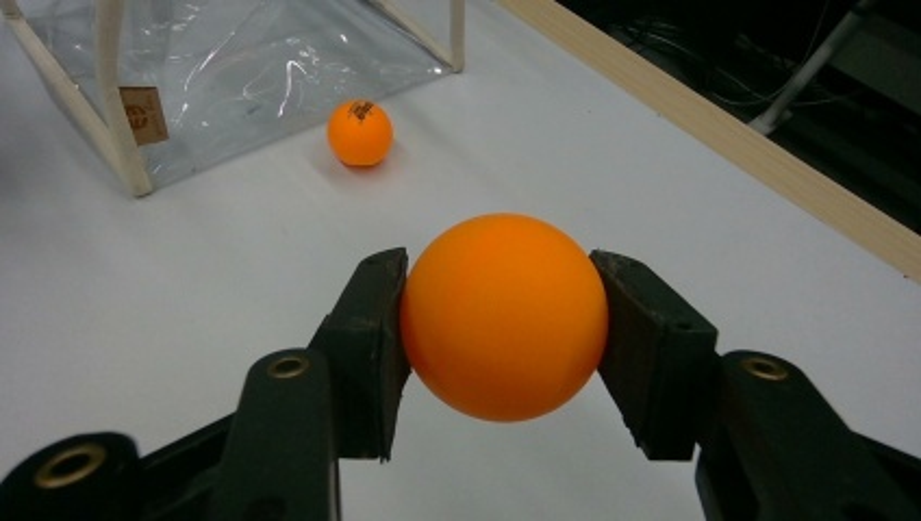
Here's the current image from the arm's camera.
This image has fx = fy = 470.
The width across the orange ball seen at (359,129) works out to four centimetres.
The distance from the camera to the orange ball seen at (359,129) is twenty-seven centimetres.
